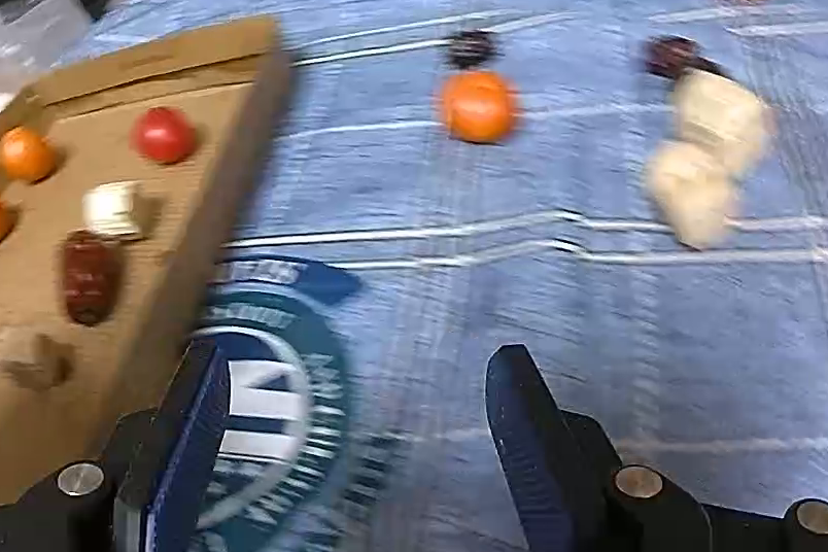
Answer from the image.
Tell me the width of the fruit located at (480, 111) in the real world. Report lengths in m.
About 0.032 m
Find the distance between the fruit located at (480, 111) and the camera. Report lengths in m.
About 0.261 m
